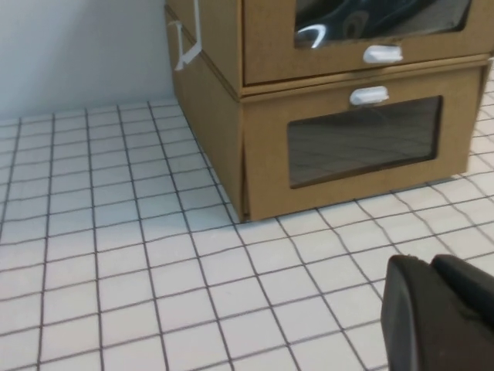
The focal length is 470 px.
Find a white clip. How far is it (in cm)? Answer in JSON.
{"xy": [383, 54], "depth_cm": 43.5}
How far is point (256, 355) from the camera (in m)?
0.361
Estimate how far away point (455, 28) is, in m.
0.451
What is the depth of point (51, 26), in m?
0.646
